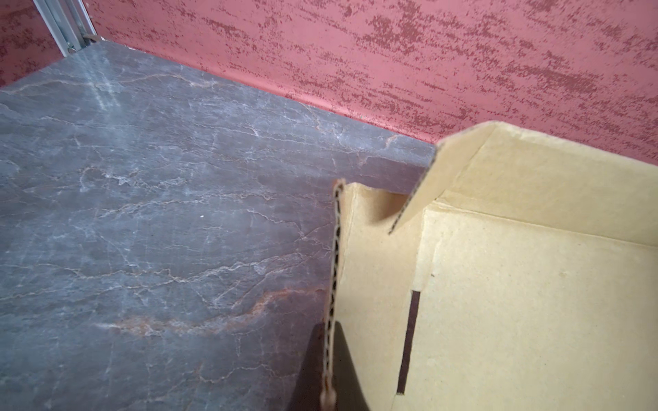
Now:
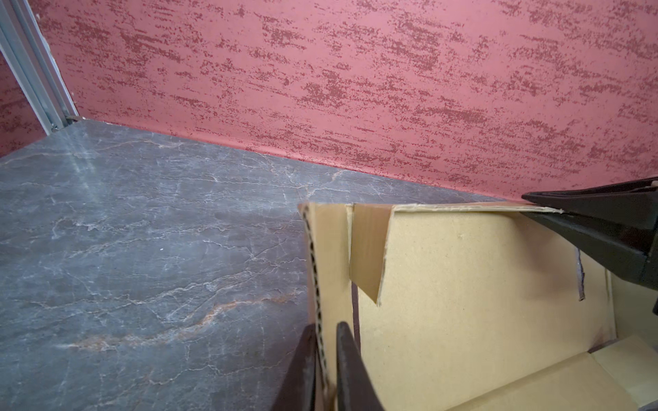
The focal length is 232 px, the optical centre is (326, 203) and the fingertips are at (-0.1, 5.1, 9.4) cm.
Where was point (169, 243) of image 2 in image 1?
[209, 209]
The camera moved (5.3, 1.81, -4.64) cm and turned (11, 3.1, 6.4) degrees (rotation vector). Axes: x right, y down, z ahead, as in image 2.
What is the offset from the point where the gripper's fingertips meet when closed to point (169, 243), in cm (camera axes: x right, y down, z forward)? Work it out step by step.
Match in image 1: (209, 209)
Lens distortion: small, but non-square pixels can throw off triangulation
Estimated depth ≈ 24.8 cm
Right of the camera ≈ -16.8 cm
Down from the camera ≈ 3.9 cm
From the fingertips = (right, down, depth) − fingertips = (-16.8, 3.9, 24.8) − (-0.1, 5.1, 9.4) = (-16.7, -1.2, 15.4) cm
Between the fingers? no
